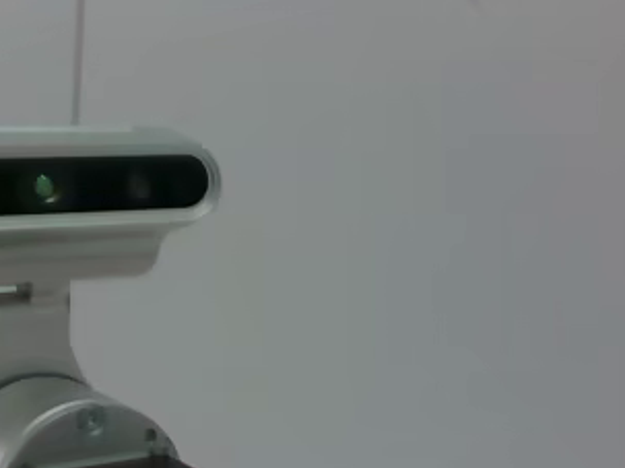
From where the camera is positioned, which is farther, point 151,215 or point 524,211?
point 524,211

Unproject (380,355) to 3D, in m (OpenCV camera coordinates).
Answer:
(0.043, 0.077, 0.791)

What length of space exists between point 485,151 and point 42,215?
20.85 inches

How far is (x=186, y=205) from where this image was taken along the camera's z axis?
12.78 inches

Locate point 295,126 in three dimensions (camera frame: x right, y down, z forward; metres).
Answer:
(-0.010, -0.065, 0.763)

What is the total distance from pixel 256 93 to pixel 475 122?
5.56 inches

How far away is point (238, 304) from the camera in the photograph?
76.2 cm

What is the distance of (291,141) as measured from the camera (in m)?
0.763

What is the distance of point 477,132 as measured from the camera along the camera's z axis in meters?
0.797

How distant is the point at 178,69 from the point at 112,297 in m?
0.141

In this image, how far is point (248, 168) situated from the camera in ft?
2.484

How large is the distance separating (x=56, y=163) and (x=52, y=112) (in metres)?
0.429

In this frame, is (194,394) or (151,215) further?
(194,394)

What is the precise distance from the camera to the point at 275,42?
75.5cm

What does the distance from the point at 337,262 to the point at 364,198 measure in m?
0.043

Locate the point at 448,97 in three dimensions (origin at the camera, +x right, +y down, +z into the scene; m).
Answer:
(0.083, -0.084, 0.790)

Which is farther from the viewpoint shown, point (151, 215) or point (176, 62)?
point (176, 62)

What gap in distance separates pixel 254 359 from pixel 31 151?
0.478 m

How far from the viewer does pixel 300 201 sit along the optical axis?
0.768 metres

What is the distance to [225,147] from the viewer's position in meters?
0.752

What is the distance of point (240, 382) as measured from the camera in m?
0.766
